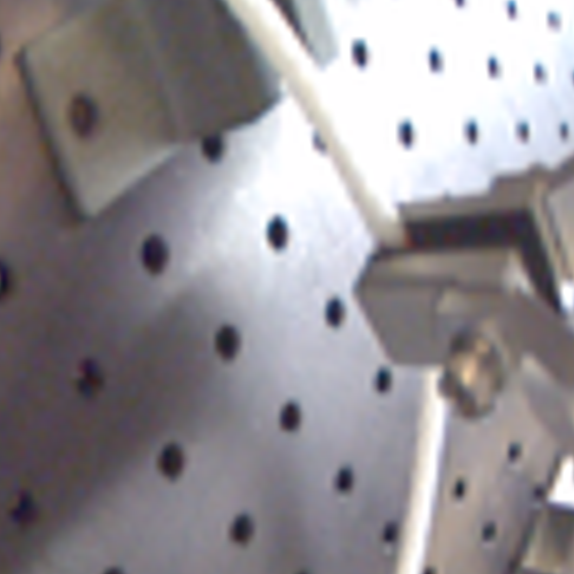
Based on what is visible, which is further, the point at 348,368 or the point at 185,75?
the point at 348,368

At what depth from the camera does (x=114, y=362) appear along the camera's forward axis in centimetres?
13.7

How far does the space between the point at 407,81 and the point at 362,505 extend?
0.303 ft

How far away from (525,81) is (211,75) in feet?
0.511

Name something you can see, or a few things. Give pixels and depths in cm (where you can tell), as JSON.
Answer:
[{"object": "cable", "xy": [309, 101]}, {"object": "clip", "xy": [127, 68], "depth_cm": 13.5}]

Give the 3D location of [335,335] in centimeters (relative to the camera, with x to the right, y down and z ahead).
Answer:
(1.3, 1.0, 17.8)

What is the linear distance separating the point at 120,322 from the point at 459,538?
0.440ft

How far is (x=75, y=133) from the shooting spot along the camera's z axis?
5.05 inches

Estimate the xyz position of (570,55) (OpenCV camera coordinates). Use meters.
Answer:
(0.120, -0.073, 0.268)

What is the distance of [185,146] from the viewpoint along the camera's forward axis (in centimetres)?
14.8

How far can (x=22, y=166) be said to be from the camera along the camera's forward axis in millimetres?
124

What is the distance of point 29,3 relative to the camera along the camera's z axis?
0.123 meters

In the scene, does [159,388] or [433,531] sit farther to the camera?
[433,531]

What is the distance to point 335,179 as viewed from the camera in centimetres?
17.7

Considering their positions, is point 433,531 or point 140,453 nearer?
point 140,453

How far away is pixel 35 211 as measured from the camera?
126 mm

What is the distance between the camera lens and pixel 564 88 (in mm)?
263
